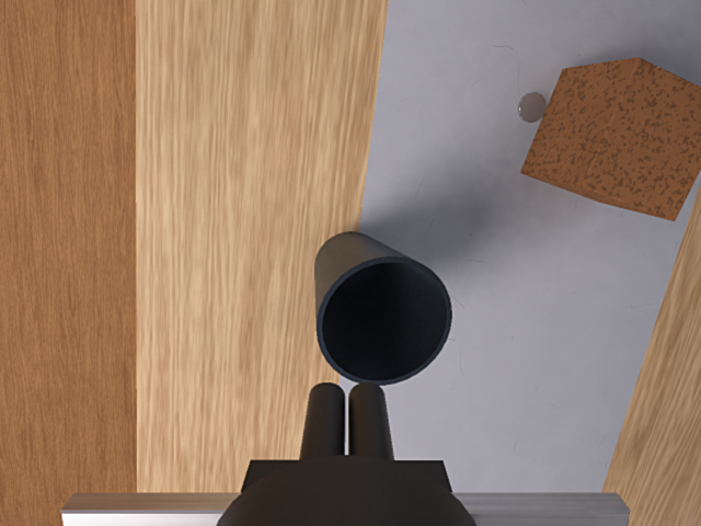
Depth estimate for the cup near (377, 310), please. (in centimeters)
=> 32.3 centimeters
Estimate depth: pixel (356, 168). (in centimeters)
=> 32.5 centimeters
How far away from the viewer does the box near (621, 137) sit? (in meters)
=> 0.276 meters
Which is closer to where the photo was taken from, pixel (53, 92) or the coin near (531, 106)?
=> the coin near (531, 106)
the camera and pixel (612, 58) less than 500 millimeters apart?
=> yep
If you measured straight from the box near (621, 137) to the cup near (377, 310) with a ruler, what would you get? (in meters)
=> 0.180 meters
